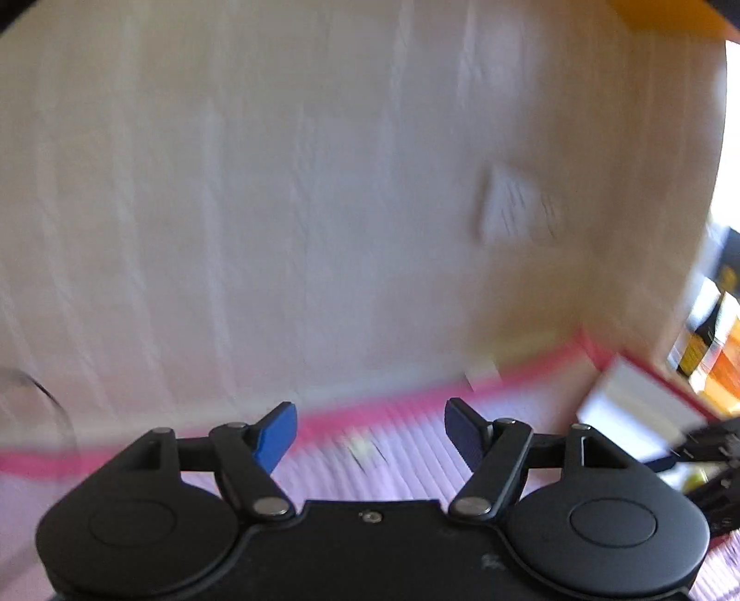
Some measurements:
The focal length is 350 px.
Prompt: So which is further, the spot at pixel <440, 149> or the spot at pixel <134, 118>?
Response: The spot at pixel <440, 149>.

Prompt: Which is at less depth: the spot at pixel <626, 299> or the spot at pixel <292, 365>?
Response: The spot at pixel <292, 365>.

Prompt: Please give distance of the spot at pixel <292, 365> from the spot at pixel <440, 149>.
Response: About 27.5 cm.

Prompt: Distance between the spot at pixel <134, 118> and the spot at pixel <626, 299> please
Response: About 69.9 cm.

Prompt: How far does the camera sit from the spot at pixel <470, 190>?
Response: About 34.6 cm.

